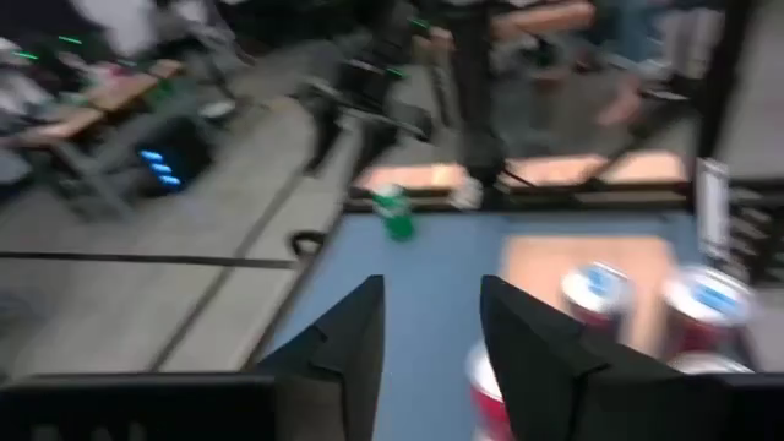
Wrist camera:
Sliding the red can at x=485, y=392 away from the silver can at x=695, y=363? Push it right or left, as the camera sees it?
Left
If the red canned beverage at x=708, y=299 is going to bump into the red can at x=485, y=392 by moving sideways, it has to move which way in the picture, left or right?
Left
To grab the silver can at x=695, y=363, should the gripper move toward the right or left side of the image?
Right
Reading the picture as a north-up map, is the red canned beverage at x=708, y=299 further south than the red can at x=485, y=392?
No
To bring the red canned beverage at x=708, y=299 and the gripper together by moving only the gripper, which way should it go in the camera view: left or right?
Right
